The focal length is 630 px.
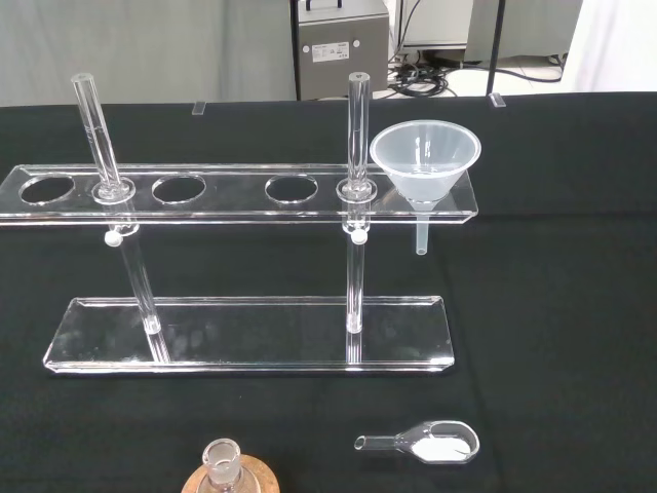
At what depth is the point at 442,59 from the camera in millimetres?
2598

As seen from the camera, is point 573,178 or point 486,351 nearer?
point 486,351

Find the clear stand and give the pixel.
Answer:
[246, 334]

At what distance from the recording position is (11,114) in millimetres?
999

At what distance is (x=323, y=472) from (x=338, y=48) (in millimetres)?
1654

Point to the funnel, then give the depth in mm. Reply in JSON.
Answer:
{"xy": [423, 165], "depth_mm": 544}

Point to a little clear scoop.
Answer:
(425, 443)

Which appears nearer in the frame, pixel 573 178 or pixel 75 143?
pixel 573 178

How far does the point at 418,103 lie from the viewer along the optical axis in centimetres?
103.6

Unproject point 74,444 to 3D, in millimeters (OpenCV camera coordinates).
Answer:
(-225, 172, 554)

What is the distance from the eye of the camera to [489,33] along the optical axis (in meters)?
2.470

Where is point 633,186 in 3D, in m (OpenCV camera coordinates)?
(0.408, -0.083, 0.855)

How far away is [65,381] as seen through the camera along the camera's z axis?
0.605 m

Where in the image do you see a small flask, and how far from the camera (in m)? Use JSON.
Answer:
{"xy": [222, 463], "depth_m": 0.447}

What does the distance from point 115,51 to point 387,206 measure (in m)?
1.469

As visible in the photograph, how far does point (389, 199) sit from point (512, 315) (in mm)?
237

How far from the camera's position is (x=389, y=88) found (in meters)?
2.454

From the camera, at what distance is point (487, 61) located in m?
2.550

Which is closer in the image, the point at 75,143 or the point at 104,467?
the point at 104,467

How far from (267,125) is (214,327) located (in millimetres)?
426

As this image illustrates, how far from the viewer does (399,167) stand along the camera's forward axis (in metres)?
0.538
